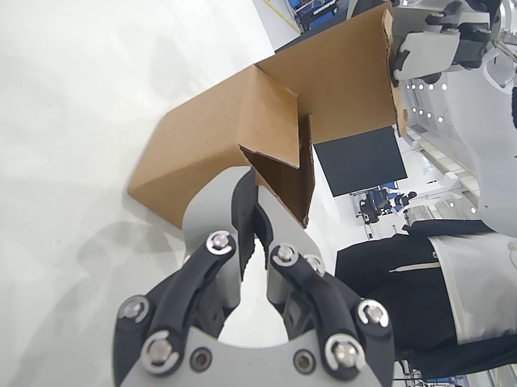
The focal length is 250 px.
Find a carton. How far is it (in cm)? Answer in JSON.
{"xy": [329, 86], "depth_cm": 17.5}
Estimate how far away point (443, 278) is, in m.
0.64
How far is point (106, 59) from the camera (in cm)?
16.4
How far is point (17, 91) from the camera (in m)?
0.11
